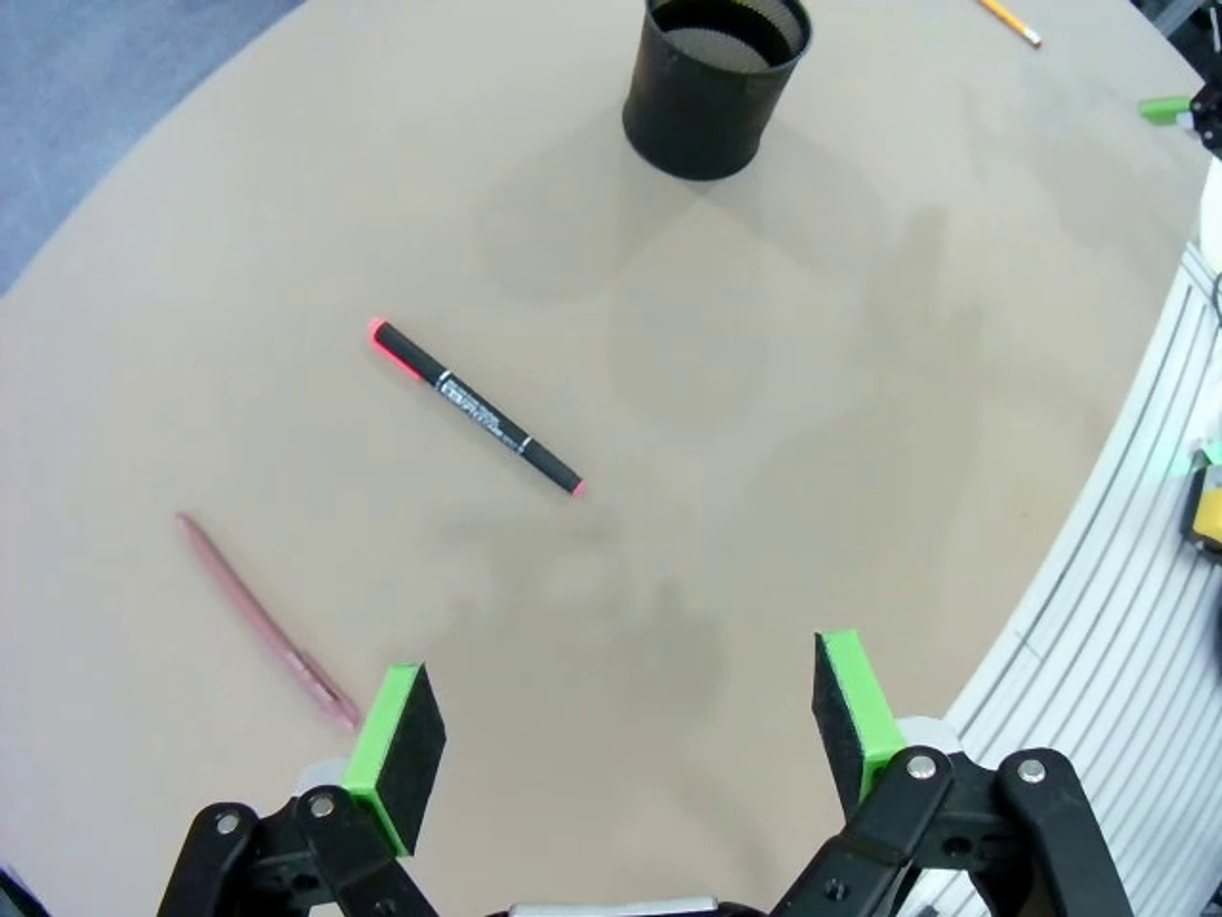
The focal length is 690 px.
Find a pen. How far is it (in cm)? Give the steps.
Location: (388, 339)
Edge pixels: (370, 326), (583, 488)
Apparent span = √((583 − 370)² + (488 − 326)²) = 268 px
True span ≈ 13.7 cm
Depth = focal length × true span / apparent span = 690 × 13.7 / 268 = 35.3 cm
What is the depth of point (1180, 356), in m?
0.545
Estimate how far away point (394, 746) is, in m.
0.114
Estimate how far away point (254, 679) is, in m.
0.311
